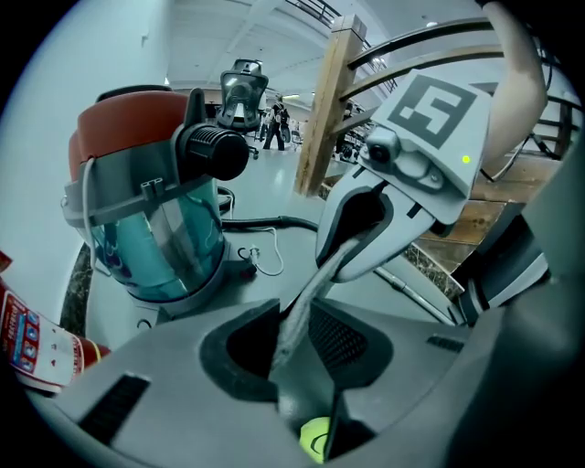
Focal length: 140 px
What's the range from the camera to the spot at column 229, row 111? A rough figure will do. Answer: ~118 centimetres
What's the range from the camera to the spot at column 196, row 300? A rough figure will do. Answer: ~26 centimetres
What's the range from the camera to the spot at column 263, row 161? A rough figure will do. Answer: ~166 centimetres
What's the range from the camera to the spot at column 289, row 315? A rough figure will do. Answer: ~9 centimetres
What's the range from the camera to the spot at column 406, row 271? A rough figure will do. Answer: ~57 centimetres
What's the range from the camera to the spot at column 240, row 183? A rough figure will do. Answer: ~98 centimetres
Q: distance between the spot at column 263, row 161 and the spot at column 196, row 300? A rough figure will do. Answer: ~178 centimetres
